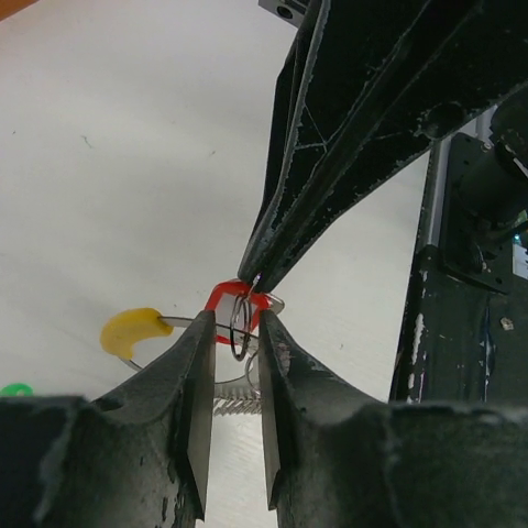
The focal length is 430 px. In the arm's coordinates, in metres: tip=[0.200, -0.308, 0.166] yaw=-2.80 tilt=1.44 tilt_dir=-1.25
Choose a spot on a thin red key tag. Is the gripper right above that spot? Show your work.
Thin red key tag: pixel (227, 292)
Spot straight below the gripper: (233, 323)
Offset right in the picture ≈ -0.003 m
Offset up in the picture ≈ 0.010 m
Picture right, in the arm's axes = (cos(yaw), sin(yaw)) = (cos(-2.80), sin(-2.80)) = (-0.942, -0.335)
Picture up, in the arm's axes = (-sin(yaw), cos(yaw)) = (0.335, -0.942)
Move = offset right × picture right + offset up × picture up = -0.003 × (-0.942, -0.335) + 0.010 × (0.335, -0.942) = (0.006, -0.008) m
New position = tip + move = (0.200, -0.308) + (0.006, -0.008) = (0.206, -0.316) m
Distance to move = √(0.006² + (-0.008)²) = 0.010 m
Lined up (within 0.02 m)? 0.010 < 0.02, so yes
